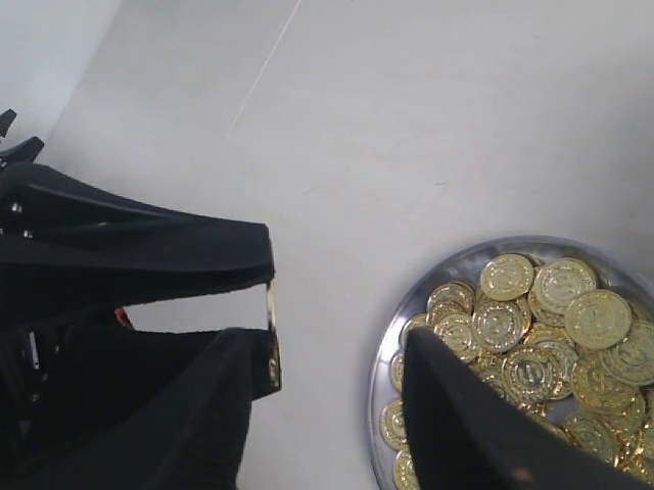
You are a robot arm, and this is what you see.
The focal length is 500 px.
nearer item, point (x=156, y=427) vs point (x=384, y=55):
point (x=156, y=427)
camera range to point (x=90, y=174):
125 cm
camera proximity point (x=220, y=141) vs point (x=628, y=264):
point (x=628, y=264)
direct distance point (x=156, y=427)–point (x=628, y=264):
30 cm
